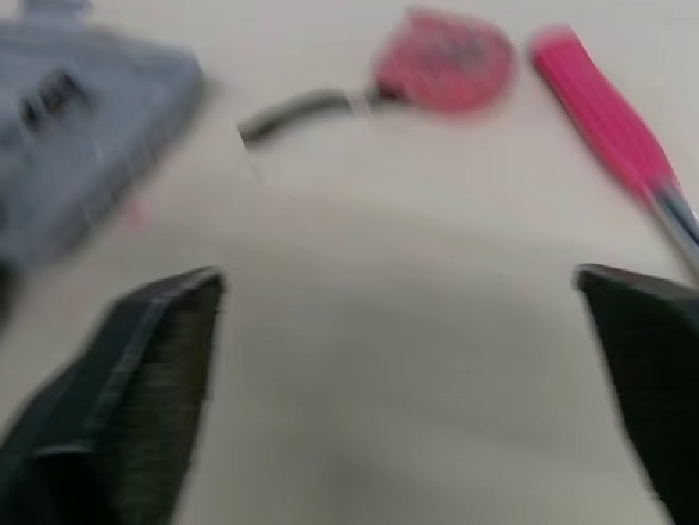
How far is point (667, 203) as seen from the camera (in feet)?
0.65

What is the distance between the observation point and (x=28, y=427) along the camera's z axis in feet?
0.19

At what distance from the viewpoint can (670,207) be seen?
0.647 ft

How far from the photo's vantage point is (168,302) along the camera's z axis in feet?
0.24

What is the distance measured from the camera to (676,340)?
0.07 m

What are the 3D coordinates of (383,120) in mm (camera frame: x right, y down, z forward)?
(15, -65, 248)

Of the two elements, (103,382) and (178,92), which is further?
(178,92)

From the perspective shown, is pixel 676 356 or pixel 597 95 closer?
pixel 676 356

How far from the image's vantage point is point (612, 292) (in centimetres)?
8.8

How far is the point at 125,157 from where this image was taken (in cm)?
23.1

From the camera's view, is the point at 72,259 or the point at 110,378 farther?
the point at 72,259

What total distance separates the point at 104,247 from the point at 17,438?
0.533 feet

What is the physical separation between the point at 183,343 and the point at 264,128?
0.616 feet

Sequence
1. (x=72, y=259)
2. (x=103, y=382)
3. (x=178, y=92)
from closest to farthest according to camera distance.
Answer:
(x=103, y=382) → (x=72, y=259) → (x=178, y=92)

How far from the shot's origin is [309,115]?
0.25 m

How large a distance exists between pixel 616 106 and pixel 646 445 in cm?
18.9

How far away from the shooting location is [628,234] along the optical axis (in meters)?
0.20

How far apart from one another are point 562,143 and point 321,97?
113mm

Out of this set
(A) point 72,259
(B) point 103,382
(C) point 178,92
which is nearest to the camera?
(B) point 103,382

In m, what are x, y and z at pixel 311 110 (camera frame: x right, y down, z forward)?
(-0.018, -0.072, 0.255)

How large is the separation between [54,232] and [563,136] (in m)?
0.21

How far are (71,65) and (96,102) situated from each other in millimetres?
34

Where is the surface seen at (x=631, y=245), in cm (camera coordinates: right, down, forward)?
(10.1, -0.6, 19.3)
